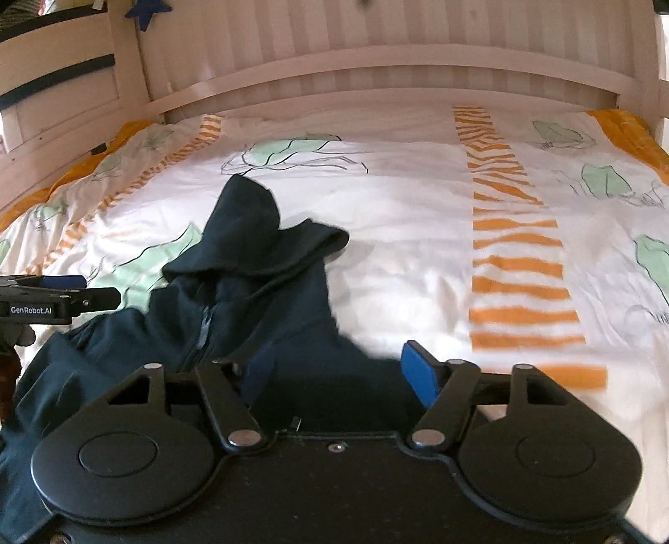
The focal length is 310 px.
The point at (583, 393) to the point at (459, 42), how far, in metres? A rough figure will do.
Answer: It's about 0.90 m.
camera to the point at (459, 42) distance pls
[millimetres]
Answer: 643 mm from the camera.
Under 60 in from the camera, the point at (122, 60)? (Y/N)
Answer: Y
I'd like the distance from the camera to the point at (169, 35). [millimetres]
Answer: 824 mm or so.
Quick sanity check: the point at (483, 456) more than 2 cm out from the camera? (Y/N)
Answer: Y
